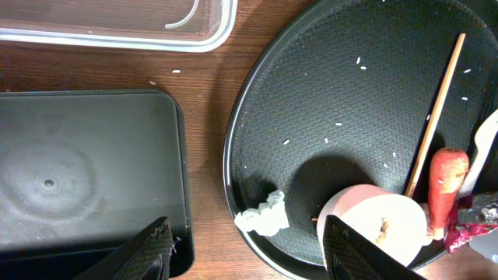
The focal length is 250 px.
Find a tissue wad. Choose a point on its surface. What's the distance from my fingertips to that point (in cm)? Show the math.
Where the fingertips would meet: at (247, 230), depth ≈ 9.5 cm
Tissue wad: at (263, 214), depth ≈ 25.7 cm
Forward = object depth - fingertip depth = 25.7 - 9.5 = 16.2 cm
Right of the fingertips ≈ 1.5 cm
Down from the fingertips ≈ 4.1 cm
Distance = √(forward² + right² + down²) = √(16.2² + 1.5² + 4.1²) = 16.8 cm
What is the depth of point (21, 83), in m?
0.212
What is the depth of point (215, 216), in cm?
28.3
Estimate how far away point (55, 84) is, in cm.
21.6
